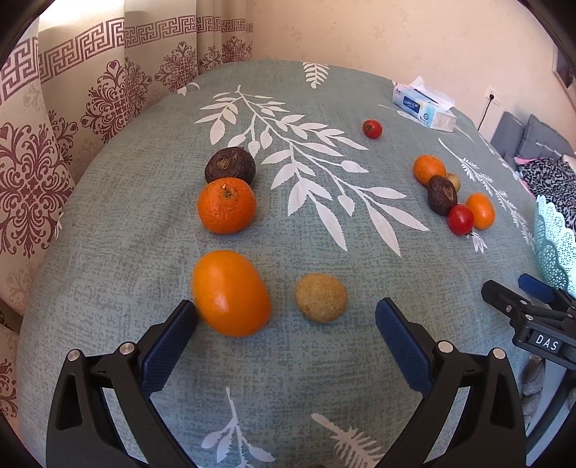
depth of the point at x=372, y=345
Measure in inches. I'd estimate 4.3 inches.
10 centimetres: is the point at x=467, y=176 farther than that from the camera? Yes.
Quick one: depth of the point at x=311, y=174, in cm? That's 19.4 centimetres.
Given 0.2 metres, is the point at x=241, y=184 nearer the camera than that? Yes.
